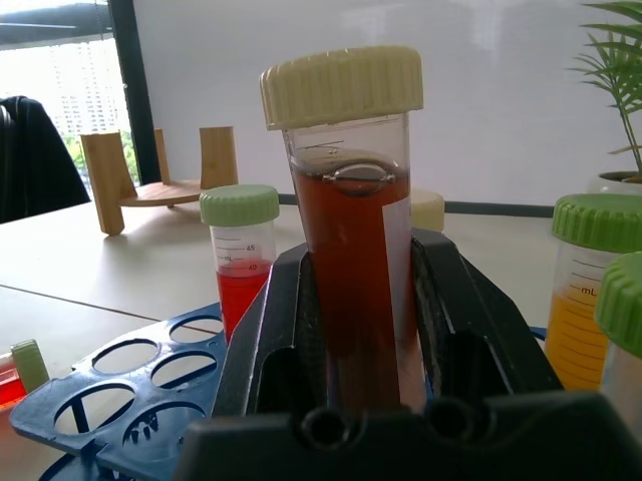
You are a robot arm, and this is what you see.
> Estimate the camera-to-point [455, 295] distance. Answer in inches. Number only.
3
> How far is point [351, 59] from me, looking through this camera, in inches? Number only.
3
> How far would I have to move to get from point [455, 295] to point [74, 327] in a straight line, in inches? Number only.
13
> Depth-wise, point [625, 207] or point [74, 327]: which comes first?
point [625, 207]
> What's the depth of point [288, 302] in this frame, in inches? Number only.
3
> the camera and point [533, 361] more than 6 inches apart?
No
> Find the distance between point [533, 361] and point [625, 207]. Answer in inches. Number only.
3
